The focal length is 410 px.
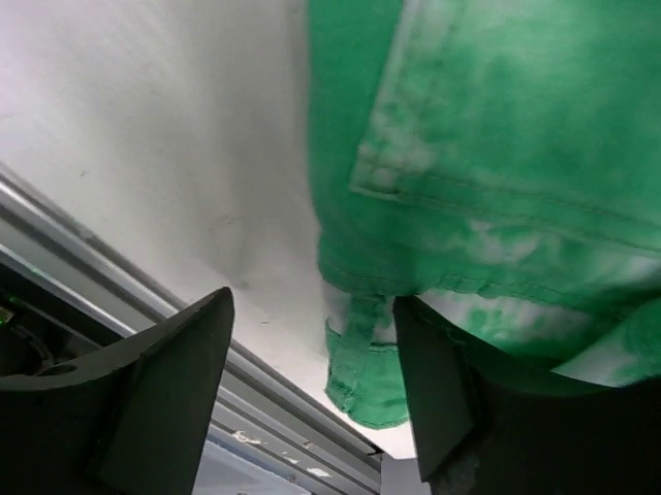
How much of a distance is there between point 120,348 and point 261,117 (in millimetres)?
64

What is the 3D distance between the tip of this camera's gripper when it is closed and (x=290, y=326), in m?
0.027

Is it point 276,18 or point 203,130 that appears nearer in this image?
point 276,18

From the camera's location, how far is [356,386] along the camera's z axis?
0.168 m

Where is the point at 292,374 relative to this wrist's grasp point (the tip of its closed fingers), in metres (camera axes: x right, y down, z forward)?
(-0.013, 0.044, 0.052)

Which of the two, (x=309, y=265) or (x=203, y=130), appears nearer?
(x=203, y=130)

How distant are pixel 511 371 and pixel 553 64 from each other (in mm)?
64

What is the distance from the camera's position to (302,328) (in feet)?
0.560

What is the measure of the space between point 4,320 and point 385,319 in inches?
6.07

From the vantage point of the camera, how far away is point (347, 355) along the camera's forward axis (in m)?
0.158

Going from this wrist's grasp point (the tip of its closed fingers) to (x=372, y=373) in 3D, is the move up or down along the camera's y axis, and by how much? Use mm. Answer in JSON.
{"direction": "down", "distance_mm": 32}

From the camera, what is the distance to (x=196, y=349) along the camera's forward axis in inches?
4.29

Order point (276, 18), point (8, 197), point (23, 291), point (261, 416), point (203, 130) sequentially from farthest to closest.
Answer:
point (261, 416)
point (23, 291)
point (8, 197)
point (203, 130)
point (276, 18)

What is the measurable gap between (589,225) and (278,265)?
0.314ft

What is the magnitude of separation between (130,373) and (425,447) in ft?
0.244

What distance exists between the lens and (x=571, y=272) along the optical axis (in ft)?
0.392

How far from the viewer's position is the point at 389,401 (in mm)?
175

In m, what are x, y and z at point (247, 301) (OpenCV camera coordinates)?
(-0.033, 0.019, 0.161)

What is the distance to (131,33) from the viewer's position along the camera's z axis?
0.298ft

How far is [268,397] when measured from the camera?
0.796 ft

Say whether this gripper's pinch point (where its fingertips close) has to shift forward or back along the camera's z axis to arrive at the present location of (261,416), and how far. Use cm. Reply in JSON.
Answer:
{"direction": "forward", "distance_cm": 10.0}

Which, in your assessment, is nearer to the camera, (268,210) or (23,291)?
(268,210)

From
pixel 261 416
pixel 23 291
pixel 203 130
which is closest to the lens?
pixel 203 130

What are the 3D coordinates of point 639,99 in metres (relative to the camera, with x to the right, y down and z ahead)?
(0.067, -0.034, 0.087)

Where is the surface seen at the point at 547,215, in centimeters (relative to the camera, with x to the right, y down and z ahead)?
(5.9, -1.1, 10.9)

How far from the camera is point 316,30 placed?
84 millimetres

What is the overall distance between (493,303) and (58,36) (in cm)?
14.3
